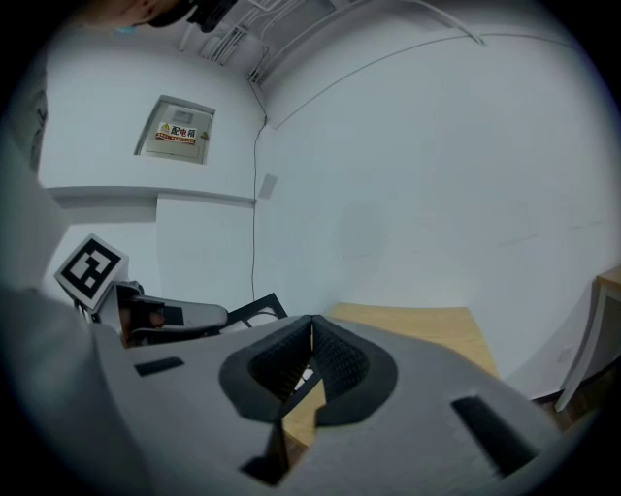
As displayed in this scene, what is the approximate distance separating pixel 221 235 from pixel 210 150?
60.4 centimetres

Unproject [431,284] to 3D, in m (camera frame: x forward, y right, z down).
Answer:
(0.490, 0.488, 0.161)

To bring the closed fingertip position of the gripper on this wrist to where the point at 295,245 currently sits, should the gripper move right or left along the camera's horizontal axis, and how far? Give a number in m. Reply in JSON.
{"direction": "left", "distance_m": 0.099}

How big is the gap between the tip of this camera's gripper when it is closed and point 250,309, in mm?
124

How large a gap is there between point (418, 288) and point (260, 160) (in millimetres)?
1292

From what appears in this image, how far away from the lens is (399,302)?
22.47 inches

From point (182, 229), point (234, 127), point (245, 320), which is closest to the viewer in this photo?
point (245, 320)

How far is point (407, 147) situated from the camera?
510 mm

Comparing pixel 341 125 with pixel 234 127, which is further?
pixel 234 127

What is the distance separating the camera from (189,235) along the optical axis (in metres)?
0.715

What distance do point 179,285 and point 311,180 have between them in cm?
98.5

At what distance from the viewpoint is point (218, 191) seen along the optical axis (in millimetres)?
819

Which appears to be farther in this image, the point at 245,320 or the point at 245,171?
the point at 245,171

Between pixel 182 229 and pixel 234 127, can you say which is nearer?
pixel 182 229

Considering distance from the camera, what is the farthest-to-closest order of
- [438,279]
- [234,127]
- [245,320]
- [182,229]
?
[234,127] → [182,229] → [438,279] → [245,320]

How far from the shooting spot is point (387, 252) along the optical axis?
0.603 m

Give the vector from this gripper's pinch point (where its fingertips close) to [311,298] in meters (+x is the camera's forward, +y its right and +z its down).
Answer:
(0.774, 0.008, 0.283)

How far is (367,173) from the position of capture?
2.088ft

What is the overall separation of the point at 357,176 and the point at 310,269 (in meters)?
0.583

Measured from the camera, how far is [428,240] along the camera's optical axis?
1.627ft

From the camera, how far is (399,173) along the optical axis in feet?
1.794

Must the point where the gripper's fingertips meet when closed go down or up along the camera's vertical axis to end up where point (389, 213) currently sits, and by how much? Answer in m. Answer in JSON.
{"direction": "up", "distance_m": 0.191}

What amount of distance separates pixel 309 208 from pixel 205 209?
0.661 metres

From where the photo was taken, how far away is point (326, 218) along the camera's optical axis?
79.2 centimetres

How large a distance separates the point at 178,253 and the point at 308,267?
773 mm

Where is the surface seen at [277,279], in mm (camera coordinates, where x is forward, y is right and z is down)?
(1086, -265, 264)

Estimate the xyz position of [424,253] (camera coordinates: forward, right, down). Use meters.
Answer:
(0.507, 0.456, 0.034)
